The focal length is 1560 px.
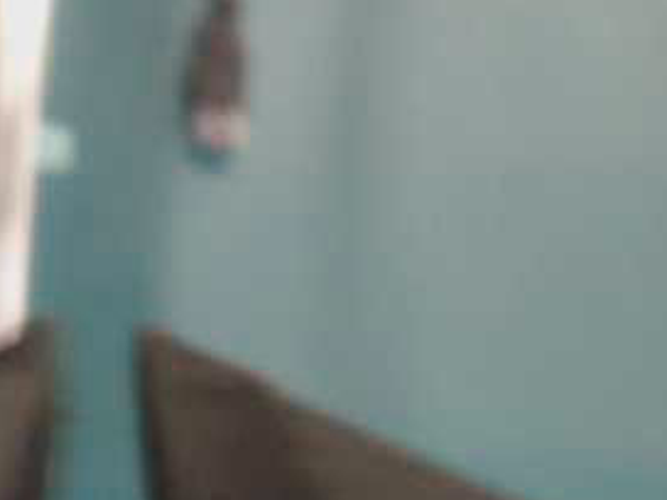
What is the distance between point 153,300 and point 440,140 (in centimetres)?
9.7

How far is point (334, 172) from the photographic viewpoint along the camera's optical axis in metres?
0.432

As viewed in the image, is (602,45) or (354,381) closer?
(354,381)

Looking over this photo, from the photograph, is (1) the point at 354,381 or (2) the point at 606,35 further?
(2) the point at 606,35

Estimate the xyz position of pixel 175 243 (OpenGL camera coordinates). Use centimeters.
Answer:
(-4.2, 0.2, -41.1)

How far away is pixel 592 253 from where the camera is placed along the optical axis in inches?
17.35

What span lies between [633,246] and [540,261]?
0.093 ft

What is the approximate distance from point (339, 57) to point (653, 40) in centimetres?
9.7

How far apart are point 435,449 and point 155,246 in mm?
89

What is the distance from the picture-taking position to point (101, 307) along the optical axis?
398 mm

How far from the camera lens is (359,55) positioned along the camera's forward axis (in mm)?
450

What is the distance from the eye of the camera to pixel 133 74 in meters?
0.429

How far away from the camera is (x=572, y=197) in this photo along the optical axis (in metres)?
0.447

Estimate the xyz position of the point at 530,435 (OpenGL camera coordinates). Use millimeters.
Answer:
(51, -48, -413)

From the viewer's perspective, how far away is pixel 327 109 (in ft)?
1.443

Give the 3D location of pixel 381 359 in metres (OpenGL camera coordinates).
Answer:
(0.012, -0.028, -0.411)

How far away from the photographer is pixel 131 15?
0.437m

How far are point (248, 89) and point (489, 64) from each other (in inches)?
2.85

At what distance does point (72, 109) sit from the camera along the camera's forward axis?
1.377 feet

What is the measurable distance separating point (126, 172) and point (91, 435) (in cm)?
7.5
